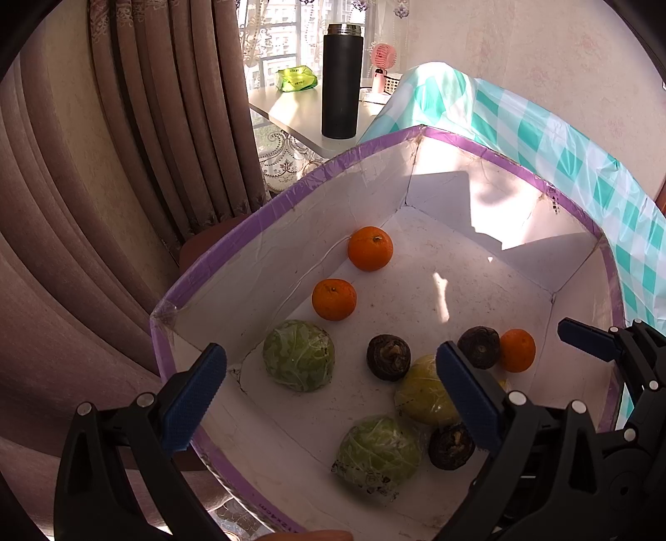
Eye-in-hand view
<question>Choose which is wider in reality, the green fruit at (299, 352) or the dark round fruit at (389, 357).</question>
<answer>the green fruit</answer>
<question>Vertically in the frame, which direction is the green packet from the green fruit at (299, 352): down or up?</question>
<answer>up</answer>
<question>In the image, should the pink fan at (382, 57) move up or down to reach the green fruit at (299, 352)?</question>
<answer>down</answer>
<question>In camera depth, does carrying the green fruit at (299, 352) to the pink fan take it farther from the lens or closer to the lens?</question>
<answer>farther</answer>
<question>What depth direction, closer to the camera or farther from it, takes the dark round fruit at (389, 357) to the pink fan?</question>
<answer>farther</answer>
